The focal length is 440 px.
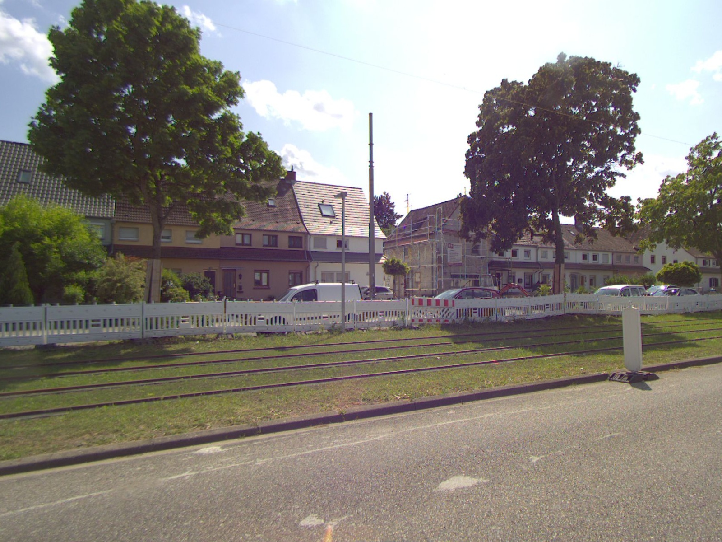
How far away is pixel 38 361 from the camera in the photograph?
969cm

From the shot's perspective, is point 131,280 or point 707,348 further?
point 131,280

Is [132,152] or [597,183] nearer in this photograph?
[132,152]

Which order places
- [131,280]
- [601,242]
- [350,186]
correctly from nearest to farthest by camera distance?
[131,280]
[350,186]
[601,242]

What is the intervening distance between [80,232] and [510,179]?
2227 cm

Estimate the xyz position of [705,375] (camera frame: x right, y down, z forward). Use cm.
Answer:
(587, 171, 720)

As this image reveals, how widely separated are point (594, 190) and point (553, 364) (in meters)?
17.6

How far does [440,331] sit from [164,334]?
332 inches

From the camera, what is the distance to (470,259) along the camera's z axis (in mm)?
41307

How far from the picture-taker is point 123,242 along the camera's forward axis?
1140 inches

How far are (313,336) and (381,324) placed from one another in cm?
349

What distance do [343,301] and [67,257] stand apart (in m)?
14.6

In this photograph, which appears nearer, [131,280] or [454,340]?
[454,340]

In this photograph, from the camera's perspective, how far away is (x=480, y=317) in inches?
700

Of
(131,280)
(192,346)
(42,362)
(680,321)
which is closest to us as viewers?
(42,362)

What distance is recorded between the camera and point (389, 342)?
12291mm

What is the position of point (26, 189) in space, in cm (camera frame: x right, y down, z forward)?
(-2010, -474, 2824)

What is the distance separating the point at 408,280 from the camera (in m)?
42.5

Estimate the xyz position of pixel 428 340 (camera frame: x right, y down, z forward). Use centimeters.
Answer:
(188, 184, 1210)

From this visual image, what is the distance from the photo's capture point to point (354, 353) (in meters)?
10.3

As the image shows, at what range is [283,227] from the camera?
33536 mm

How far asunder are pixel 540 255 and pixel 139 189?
41.1 metres

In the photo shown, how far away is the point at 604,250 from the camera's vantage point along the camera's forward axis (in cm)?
5058
